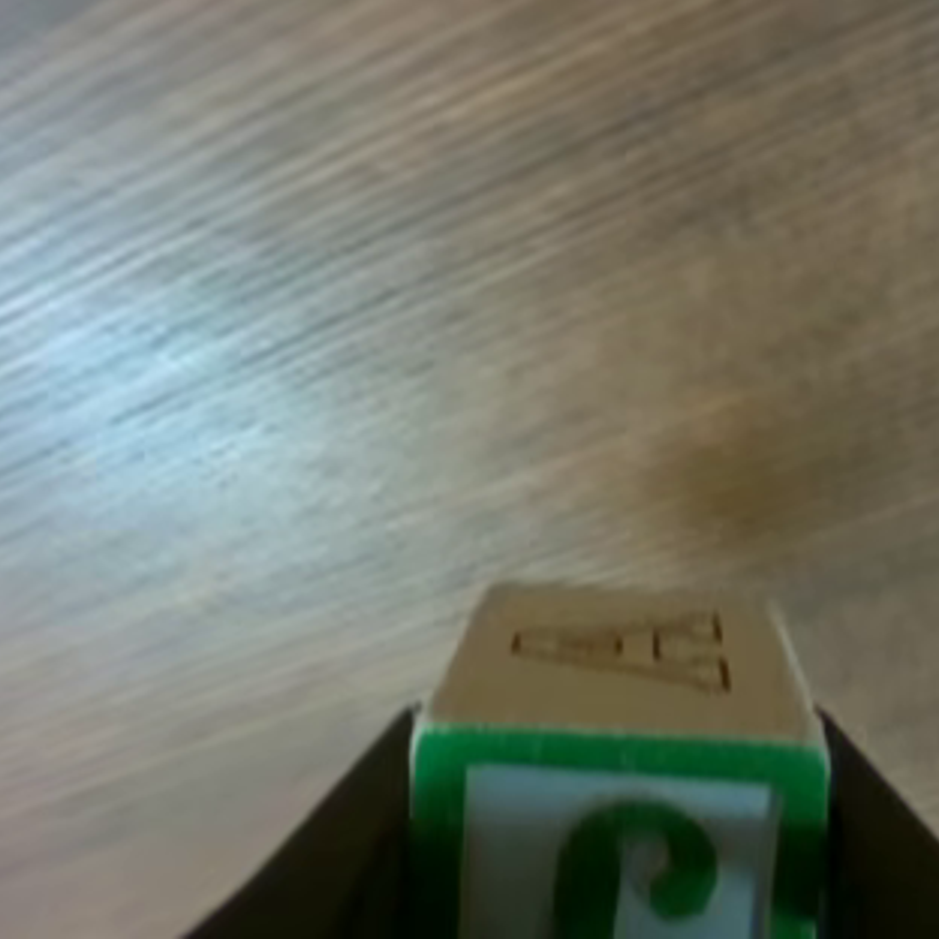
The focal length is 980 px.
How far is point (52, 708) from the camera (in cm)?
13.7
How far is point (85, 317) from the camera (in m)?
0.122
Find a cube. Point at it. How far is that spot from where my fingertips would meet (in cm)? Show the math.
Where the fingertips would meet: at (614, 754), depth ≈ 9.5 cm
Cube: at (615, 741), depth ≈ 7.0 cm
Ahead = object depth - fingertip depth = 7.0 - 9.5 = -2.5 cm
Right of the fingertips ≈ 0.0 cm
Down from the fingertips ≈ -1.0 cm
Straight-line distance = √(ahead² + right² + down²) = √((-2.5)² + 0.0² + (-1.0)²) = 2.7 cm
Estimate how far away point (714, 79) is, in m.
0.107
